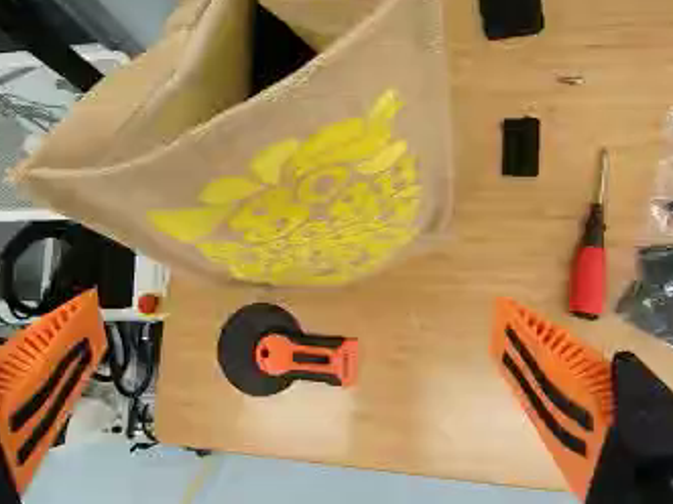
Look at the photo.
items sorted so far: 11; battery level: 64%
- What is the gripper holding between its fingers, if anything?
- The gripper's fingers are open and it isn't holding anything.
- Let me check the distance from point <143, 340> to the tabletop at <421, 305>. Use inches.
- Straight line: 20.7 in.
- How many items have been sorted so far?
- 11 items
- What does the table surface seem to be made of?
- It seems to be made of light brown wood or a wood-look laminate.
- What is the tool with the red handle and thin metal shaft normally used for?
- Turning screws
